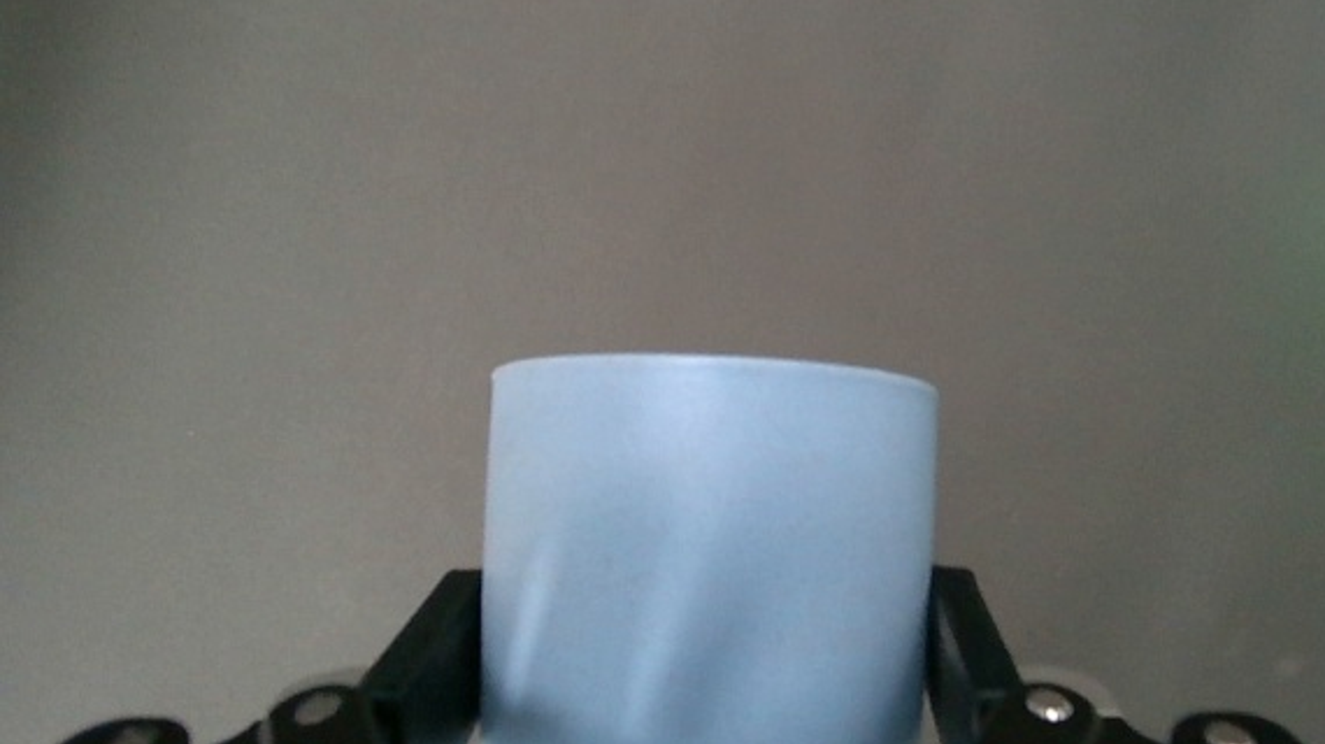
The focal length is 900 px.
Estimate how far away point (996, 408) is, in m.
0.54
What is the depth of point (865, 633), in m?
0.12
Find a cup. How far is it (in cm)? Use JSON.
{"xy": [710, 524], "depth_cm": 11.3}
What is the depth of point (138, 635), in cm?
57.2
